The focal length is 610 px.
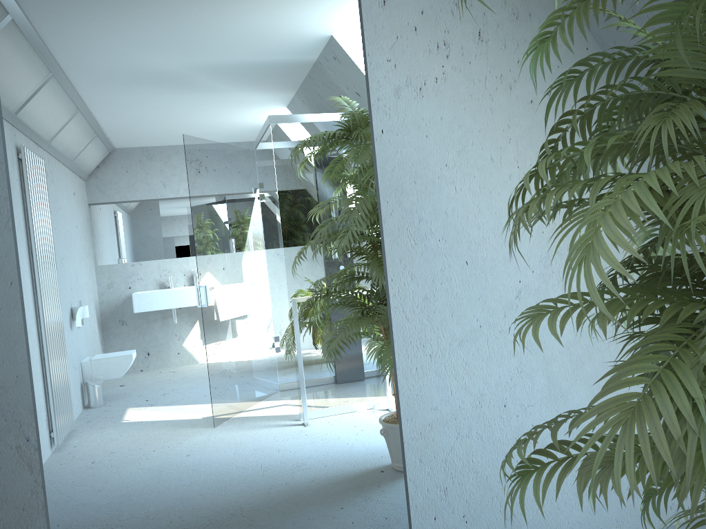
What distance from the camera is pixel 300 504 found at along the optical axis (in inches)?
77.5

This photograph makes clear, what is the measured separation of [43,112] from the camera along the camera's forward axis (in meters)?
1.77

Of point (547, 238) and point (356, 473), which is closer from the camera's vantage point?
point (356, 473)

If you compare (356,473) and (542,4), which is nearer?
(356,473)

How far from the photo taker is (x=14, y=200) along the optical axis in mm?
1751

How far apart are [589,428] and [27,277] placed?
5.13 feet

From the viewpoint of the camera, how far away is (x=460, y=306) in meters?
2.09

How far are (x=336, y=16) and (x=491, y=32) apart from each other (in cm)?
55

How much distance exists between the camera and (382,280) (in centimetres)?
204

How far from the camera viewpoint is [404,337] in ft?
6.69

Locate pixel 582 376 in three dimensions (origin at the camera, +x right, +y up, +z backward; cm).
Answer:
(83, -41, -221)

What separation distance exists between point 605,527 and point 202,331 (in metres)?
1.63

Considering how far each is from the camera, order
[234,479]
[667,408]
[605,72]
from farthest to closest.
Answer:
[605,72] → [234,479] → [667,408]

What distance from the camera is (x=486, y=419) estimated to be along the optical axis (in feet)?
6.95

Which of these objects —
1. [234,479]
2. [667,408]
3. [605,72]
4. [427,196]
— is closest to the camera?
[667,408]

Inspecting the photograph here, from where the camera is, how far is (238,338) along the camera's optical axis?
1915 mm

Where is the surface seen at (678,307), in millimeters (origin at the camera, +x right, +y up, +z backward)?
(541, -72, -1015)

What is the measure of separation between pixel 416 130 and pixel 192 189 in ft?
2.49

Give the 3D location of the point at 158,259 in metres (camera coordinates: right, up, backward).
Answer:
(-0.59, 0.02, -1.85)

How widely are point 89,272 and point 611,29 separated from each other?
191cm

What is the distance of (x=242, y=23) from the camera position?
75.3 inches

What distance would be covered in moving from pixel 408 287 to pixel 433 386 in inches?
13.6

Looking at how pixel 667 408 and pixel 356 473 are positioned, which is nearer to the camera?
pixel 667 408
